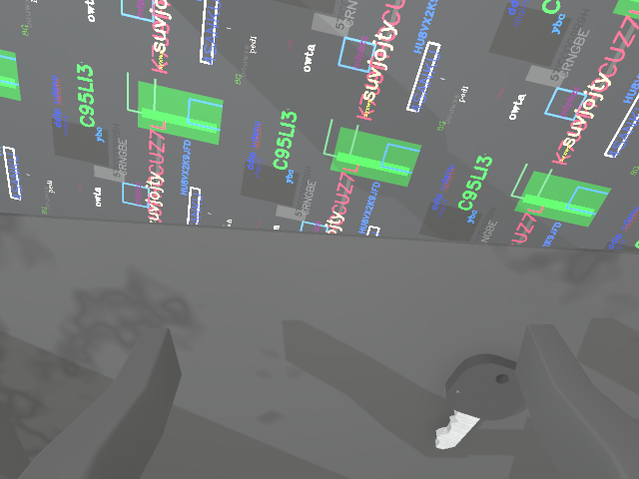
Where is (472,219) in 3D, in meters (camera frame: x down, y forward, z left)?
(-0.036, 0.901, -0.266)

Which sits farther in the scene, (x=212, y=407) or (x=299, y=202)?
(x=299, y=202)

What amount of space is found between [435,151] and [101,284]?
2.464 feet

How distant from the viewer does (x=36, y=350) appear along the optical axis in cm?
16.2

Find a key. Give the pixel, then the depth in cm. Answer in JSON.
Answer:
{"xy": [479, 395], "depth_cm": 15.4}

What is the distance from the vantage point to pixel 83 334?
156 millimetres

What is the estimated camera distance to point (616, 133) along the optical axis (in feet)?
2.622

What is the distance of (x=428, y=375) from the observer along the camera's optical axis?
156 mm

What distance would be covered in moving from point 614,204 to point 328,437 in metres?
0.856

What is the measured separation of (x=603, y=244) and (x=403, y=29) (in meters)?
0.519

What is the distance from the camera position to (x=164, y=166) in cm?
88.5

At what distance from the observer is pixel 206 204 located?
92.2 cm

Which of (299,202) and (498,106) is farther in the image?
(299,202)

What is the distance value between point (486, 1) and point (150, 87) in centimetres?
51.1

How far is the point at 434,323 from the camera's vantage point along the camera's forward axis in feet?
0.473

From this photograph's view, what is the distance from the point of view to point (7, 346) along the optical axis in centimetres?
16.2

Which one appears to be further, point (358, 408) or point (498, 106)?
point (498, 106)

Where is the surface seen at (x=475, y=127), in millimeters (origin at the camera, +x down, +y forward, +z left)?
(-175, 809, -244)
